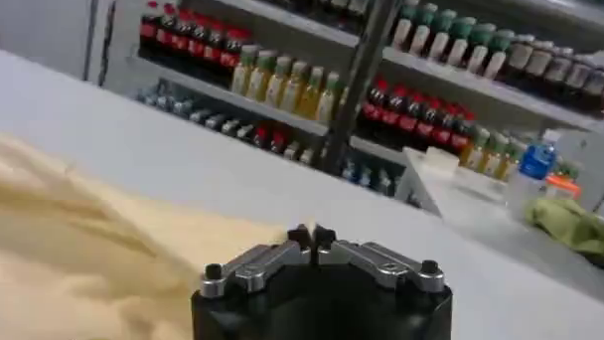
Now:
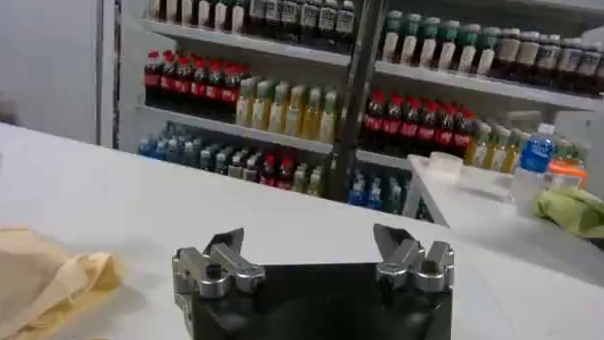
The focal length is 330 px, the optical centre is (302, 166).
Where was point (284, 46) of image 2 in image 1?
[292, 16]
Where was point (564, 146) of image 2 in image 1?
[558, 162]
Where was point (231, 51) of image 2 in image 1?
[236, 13]
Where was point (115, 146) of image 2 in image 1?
hidden
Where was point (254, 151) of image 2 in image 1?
[246, 123]
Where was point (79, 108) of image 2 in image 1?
[66, 53]
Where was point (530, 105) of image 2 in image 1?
[530, 116]
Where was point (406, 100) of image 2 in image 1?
[409, 93]
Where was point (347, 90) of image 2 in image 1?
[350, 74]
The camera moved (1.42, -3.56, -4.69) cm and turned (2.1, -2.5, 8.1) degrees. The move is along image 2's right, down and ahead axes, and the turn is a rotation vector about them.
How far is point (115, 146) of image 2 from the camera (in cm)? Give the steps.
In image 1: hidden, so can't triangulate
Estimated depth ≈ 139.4 cm
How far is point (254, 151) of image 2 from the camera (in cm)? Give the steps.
In image 1: (246, 123)
Lens distortion: small
Without the rotation = (246, 123) rotated by (-2.1, 2.5, -8.1) degrees = (256, 143)
Disparity in y = 143 - 151 = -8 px, too small to triangulate
Estimated depth ≈ 159.6 cm
